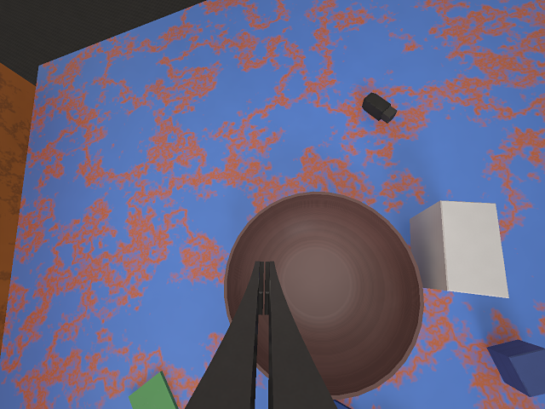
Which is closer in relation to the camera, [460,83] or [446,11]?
[460,83]

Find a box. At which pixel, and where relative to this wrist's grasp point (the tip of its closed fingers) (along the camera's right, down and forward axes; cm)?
(460, 248), offset (15.8, 0.2, 7.5)

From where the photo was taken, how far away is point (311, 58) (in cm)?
36.9

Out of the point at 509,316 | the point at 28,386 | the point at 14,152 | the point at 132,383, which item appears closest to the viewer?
the point at 509,316

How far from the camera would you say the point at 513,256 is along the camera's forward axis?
0.807 ft

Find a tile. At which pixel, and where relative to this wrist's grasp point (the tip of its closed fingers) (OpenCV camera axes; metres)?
[153, 394], offset (-0.132, 0.185, 0.151)

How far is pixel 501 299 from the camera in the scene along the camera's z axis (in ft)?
0.78

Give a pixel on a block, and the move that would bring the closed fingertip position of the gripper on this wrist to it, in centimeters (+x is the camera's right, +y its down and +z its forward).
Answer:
[520,365], offset (21.5, 10.3, 8.1)

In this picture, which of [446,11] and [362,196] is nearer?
[362,196]

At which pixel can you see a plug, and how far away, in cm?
(378,107), 30.1 cm

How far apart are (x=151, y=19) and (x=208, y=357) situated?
2249 mm

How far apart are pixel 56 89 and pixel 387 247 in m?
0.65

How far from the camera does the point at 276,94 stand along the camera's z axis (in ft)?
1.19

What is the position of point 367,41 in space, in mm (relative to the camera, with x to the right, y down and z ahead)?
(146, -250, 358)

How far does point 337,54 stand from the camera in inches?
14.22

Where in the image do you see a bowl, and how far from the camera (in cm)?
[334, 286], 26.6 cm

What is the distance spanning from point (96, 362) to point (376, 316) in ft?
1.13

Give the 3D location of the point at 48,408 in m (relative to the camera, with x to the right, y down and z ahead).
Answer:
(-0.277, 0.253, 0.290)

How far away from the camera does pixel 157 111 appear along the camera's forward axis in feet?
1.30

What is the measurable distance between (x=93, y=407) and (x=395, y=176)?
0.46 metres

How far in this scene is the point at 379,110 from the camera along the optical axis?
30.1 cm

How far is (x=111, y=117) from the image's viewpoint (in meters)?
0.41
